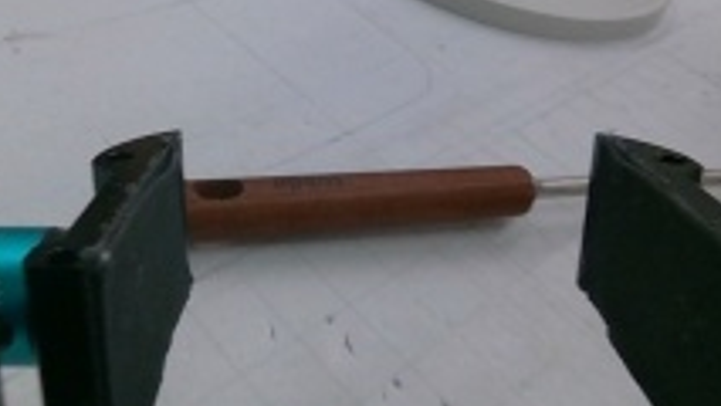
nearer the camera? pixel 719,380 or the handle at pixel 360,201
pixel 719,380
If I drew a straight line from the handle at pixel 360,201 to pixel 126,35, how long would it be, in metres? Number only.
0.126
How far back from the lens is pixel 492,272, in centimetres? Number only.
23.7
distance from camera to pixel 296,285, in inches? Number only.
8.4
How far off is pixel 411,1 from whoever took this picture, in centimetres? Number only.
35.6
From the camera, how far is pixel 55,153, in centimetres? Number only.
22.6
